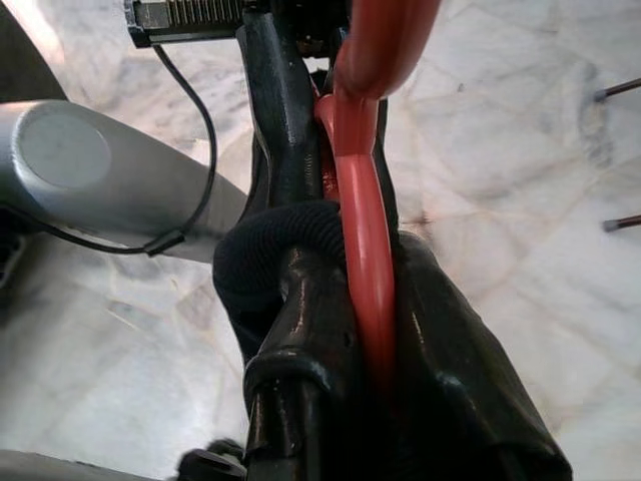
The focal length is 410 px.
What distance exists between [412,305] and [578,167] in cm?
112.1

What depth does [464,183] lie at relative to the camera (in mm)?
986

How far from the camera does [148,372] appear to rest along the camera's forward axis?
0.847 metres

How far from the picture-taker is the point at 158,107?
1.183 m

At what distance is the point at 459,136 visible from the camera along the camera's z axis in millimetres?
1055

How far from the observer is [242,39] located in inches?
4.65

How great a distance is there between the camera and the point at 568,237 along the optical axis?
0.904 m

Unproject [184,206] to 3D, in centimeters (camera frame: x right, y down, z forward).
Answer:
(-11.4, -2.2, 34.4)

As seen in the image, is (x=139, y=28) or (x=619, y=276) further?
(x=619, y=276)

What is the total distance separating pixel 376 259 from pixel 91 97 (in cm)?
141.2

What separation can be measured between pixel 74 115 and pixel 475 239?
2.717 feet

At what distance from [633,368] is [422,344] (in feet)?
3.196

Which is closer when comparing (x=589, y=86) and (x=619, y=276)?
(x=619, y=276)

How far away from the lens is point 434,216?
95.3 cm

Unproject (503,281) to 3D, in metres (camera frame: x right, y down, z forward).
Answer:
(0.398, 0.104, 0.872)

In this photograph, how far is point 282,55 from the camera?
0.362ft

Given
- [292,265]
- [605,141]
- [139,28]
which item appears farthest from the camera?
[605,141]
